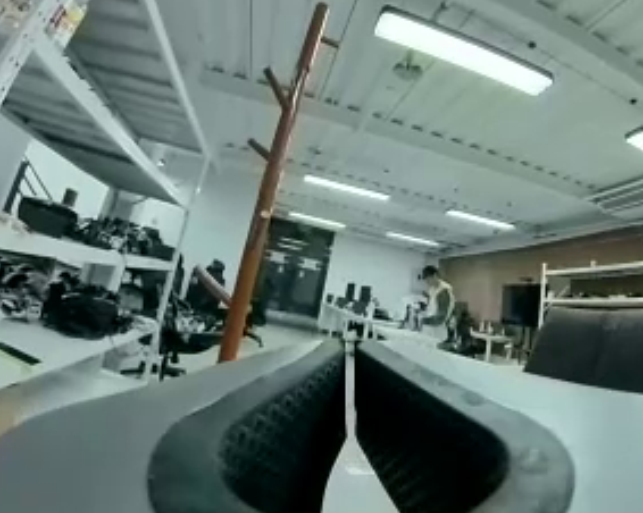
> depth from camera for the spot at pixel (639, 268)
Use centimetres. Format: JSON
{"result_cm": 338}
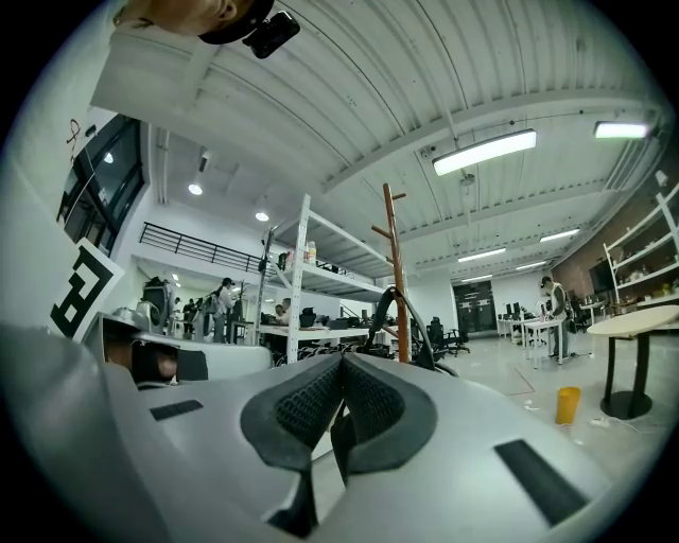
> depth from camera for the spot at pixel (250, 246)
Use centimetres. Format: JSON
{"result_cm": 440}
